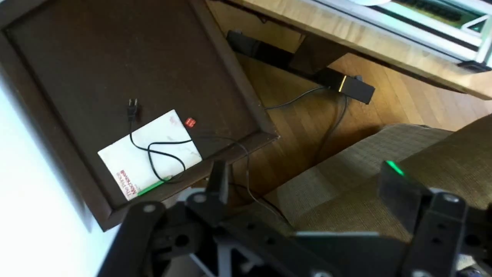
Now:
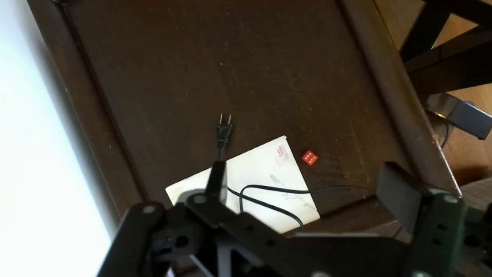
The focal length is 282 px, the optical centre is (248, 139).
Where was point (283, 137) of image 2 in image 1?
[173, 110]
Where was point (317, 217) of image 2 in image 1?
[200, 160]
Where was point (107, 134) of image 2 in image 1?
[52, 120]
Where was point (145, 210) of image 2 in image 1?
on the gripper
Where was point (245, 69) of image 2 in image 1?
[143, 67]
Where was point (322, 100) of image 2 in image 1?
[195, 84]
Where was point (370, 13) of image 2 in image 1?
[216, 26]
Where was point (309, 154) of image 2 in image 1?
[189, 119]
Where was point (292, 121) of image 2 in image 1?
[178, 100]
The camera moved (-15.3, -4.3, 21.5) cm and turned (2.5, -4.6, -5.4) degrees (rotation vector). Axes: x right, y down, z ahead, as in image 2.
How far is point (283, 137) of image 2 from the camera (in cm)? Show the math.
In image 1: (173, 110)
Lens distortion: small
With the camera's turn undone = (173, 110) rotated by (-2.5, 4.6, 5.4) degrees = (199, 117)
Parallax in x = 199 − 283 = -84 px
Pixels from centre = 199 − 248 = -49 px
Depth = (focal length × move right − pixels from centre × move ahead) / parallax = (282 × (-15.3) − (-49) × 21.5) / (-84) = (-4314.6 − (-1053.5)) / (-84) = -3261.1 / (-84) = 38.8 cm
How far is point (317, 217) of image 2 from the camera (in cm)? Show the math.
In image 1: (200, 160)
Lens distortion: small
With the camera's turn undone = (200, 160) rotated by (-2.5, 4.6, 5.4) degrees = (221, 169)
Parallax in x = 221 − 317 = -96 px
Pixels from centre = 221 − 248 = -27 px
Depth = (focal length × move right − pixels from centre × move ahead) / parallax = (282 × (-15.3) − (-27) × 21.5) / (-96) = (-4314.6 − (-580.5)) / (-96) = -3734.1 / (-96) = 38.9 cm
